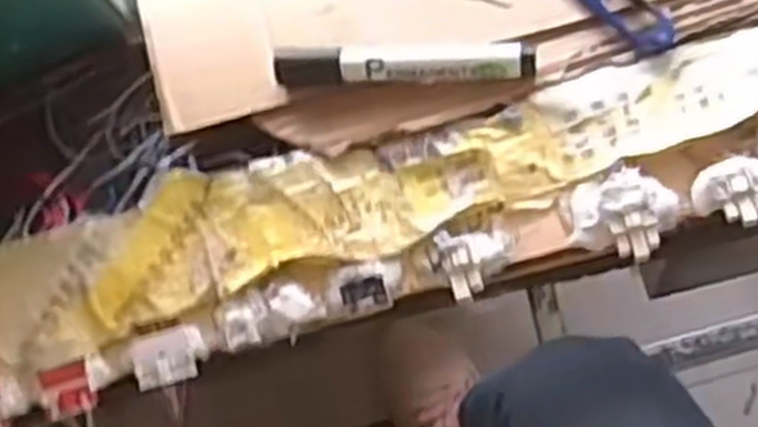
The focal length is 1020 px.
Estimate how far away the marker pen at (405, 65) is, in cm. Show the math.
Edge pixels: (274, 68), (536, 60)
True size parallel to the image plane ~ 13.3 cm
Size in the image = sqrt((536 - 274)**2 + (68 - 60)**2) = 262 px
Depth = focal length * true size / size in the image = 1020 * 13.3 / 262 = 51.8 cm
